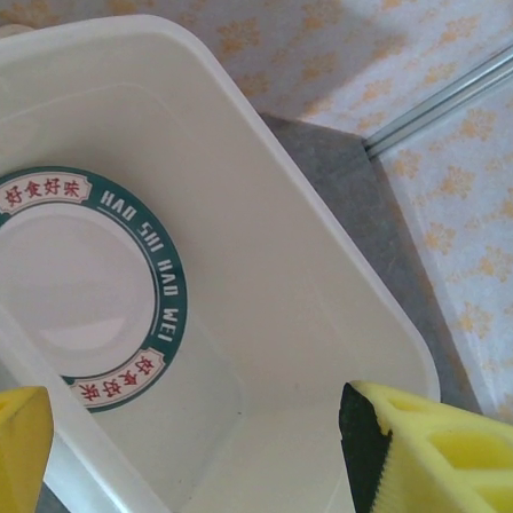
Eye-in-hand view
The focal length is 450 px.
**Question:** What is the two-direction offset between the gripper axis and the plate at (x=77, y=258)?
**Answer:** You'd move 9.2 centimetres left and 9.2 centimetres down.

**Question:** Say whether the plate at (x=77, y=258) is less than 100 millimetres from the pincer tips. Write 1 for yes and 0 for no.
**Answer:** 0

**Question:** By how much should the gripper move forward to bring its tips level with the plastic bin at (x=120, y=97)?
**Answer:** Estimated 26.6 centimetres.

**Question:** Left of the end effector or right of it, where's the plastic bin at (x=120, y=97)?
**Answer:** Looks like left.

